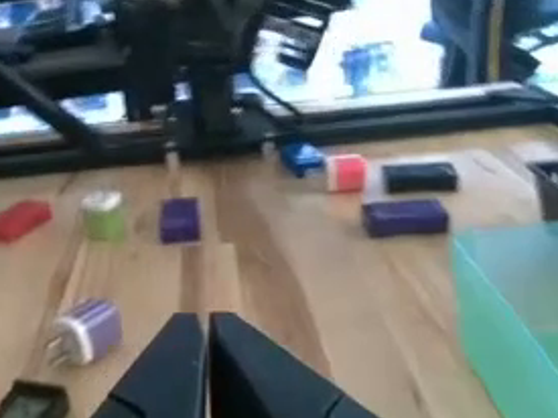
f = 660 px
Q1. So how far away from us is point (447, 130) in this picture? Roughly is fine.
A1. I'd say 77 cm.

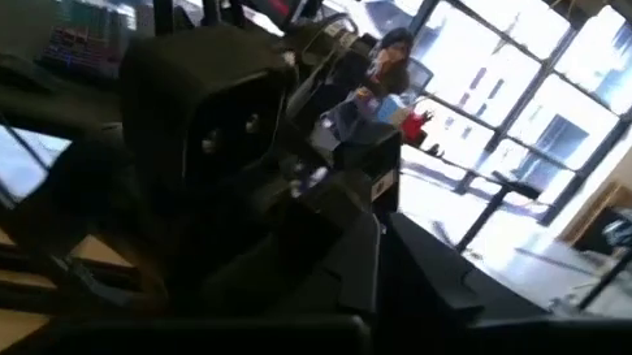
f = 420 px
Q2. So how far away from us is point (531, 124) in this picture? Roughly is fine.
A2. I'd say 393 cm.

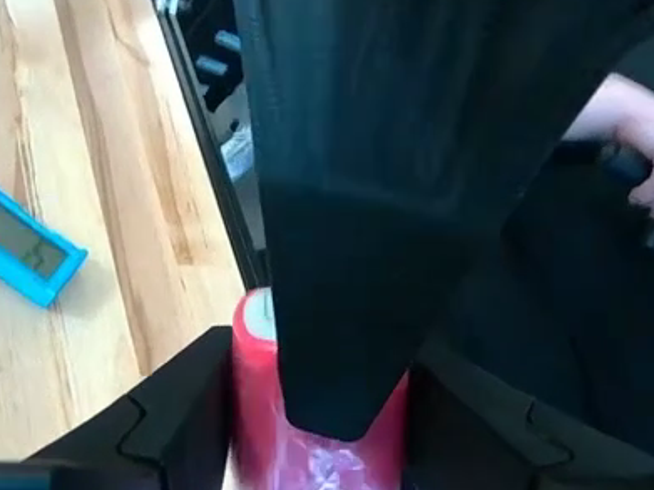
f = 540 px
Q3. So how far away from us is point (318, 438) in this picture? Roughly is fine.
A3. I'd say 8 cm.

